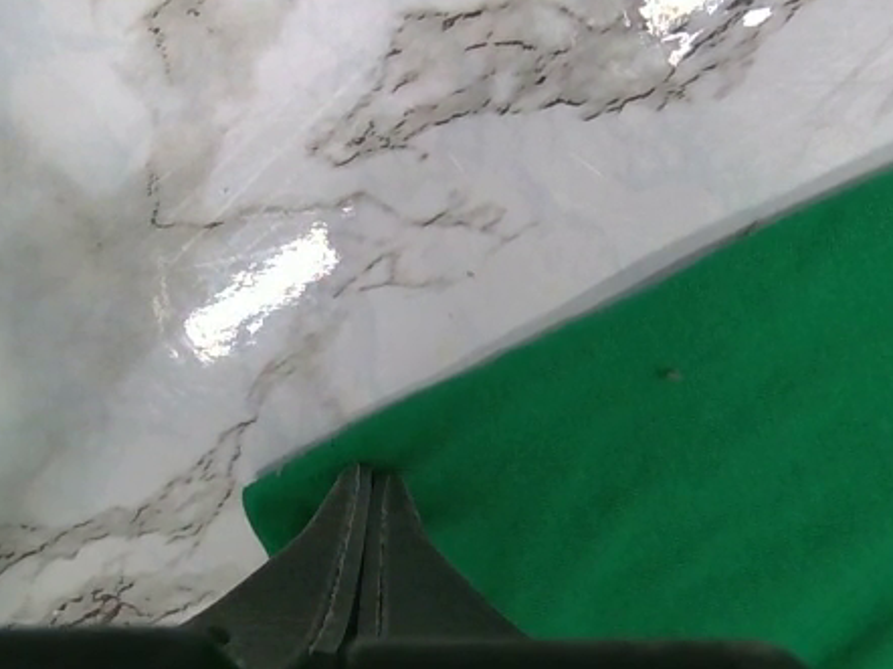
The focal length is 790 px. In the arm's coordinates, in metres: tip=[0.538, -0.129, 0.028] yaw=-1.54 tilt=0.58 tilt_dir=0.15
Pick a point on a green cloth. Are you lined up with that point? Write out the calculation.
Green cloth: at (788, 447)
Going straight down, the gripper lands at: (378, 482)
Offset right in the picture: about 0.075 m
Offset up in the picture: about 0.010 m
Picture right, in the arm's axes = (cos(yaw), sin(yaw)) = (cos(-1.54), sin(-1.54)) = (0.031, -1.000)
Picture up, in the arm's axes = (-sin(yaw), cos(yaw)) = (1.000, 0.031)
Move = offset right * picture right + offset up * picture up = 0.075 * (0.031, -1.000) + 0.010 * (1.000, 0.031) = (0.012, -0.075) m
New position = tip + move = (0.538, -0.129) + (0.012, -0.075) = (0.550, -0.204) m
Distance to move = sqrt(0.012^2 + (-0.075)^2) = 0.076 m
Lined up (within 0.02 m)? 0.076 >= 0.02, so no
